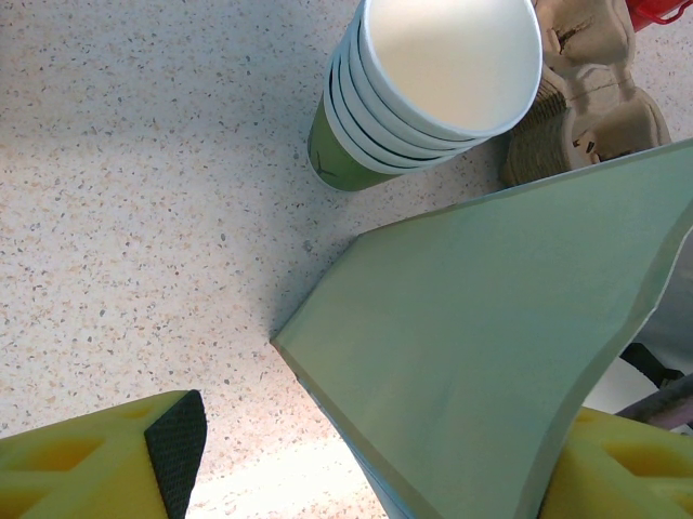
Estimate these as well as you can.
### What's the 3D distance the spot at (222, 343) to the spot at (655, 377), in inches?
~10in

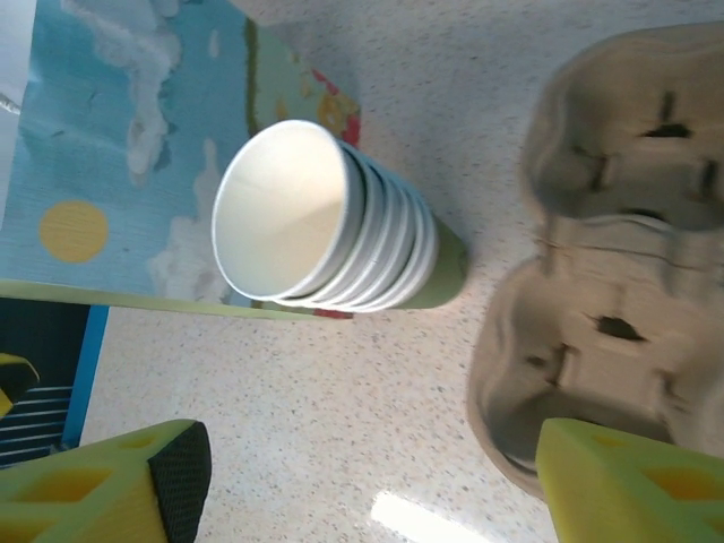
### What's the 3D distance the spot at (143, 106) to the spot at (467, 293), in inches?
~10in

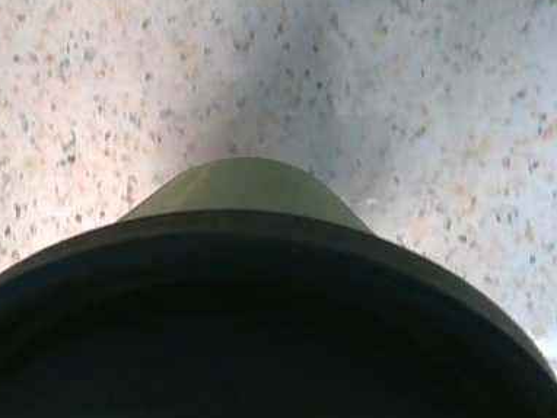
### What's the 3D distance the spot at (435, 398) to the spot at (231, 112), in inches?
~5in

